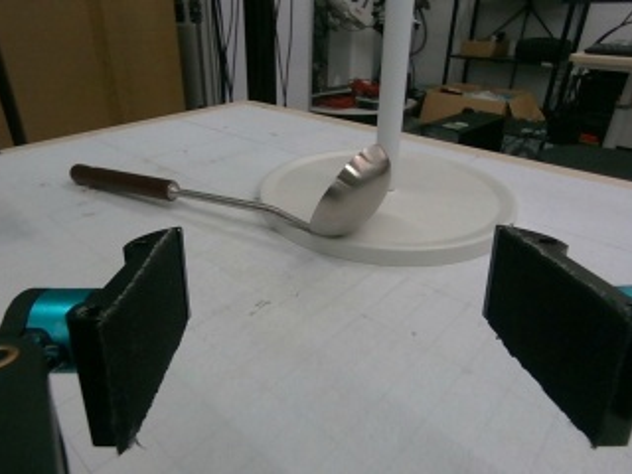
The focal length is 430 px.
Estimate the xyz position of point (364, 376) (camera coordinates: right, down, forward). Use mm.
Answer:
(22, 63, 197)

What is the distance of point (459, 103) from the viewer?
236.8 centimetres

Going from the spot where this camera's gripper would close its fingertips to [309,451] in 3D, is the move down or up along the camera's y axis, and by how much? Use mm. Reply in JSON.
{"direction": "down", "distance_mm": 75}

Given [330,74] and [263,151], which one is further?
[330,74]

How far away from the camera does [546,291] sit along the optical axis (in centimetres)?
8.4

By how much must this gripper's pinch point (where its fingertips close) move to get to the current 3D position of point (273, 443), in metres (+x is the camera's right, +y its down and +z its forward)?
(-0.019, 0.074, 0.052)

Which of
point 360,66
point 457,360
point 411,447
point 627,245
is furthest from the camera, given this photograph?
point 360,66

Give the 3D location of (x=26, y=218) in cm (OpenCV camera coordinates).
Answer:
(-23.3, -1.5, 33.1)

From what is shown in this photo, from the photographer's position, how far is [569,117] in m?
2.211

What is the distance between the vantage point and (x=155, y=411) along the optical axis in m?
0.175

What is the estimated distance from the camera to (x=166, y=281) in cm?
8.8

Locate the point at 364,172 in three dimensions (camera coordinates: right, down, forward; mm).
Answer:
(29, -39, 261)

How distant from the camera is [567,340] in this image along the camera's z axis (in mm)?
78

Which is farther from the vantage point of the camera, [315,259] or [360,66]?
[360,66]

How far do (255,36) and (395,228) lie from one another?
52.94 inches

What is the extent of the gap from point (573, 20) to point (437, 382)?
322.6 cm

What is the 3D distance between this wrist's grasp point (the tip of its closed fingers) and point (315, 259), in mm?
172

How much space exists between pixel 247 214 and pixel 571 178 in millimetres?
312

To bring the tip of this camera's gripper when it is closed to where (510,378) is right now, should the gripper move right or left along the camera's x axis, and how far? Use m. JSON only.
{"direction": "right", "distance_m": 0.086}

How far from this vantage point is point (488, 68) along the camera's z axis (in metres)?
3.075

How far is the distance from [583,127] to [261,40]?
1.680 metres

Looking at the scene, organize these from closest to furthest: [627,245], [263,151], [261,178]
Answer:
[627,245], [261,178], [263,151]

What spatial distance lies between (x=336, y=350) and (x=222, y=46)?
1.423m

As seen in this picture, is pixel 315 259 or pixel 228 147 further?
pixel 228 147

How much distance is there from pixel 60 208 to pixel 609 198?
1.536ft

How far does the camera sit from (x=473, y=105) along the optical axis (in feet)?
7.552

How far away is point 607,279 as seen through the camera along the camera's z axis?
0.272 m
